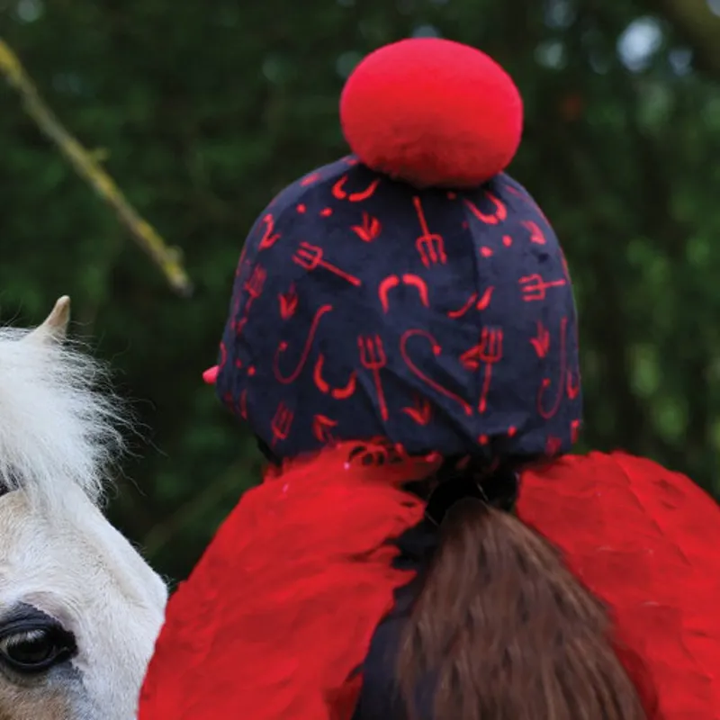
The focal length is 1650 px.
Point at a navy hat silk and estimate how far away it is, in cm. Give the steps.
Position in the image: (402, 321)
Opposite edges: (232, 300), (575, 340)
Apparent size = √((575 - 232)² + (340 - 300)²) = 345 px
Real size ≈ 21.5 cm
Depth = focal length · real size / apparent size = 1650 · 21.5 / 345 = 102.8 cm
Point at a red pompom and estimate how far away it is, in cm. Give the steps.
Position in the image: (432, 113)
Opposite edges: (342, 97), (520, 130)
Apparent size = √((520 - 342)² + (130 - 97)²) = 181 px
Real size ≈ 11.5 cm
Depth = focal length · real size / apparent size = 1650 · 11.5 / 181 = 104.8 cm
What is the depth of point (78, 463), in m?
1.314
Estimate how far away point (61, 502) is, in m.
1.290
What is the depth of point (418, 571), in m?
1.004
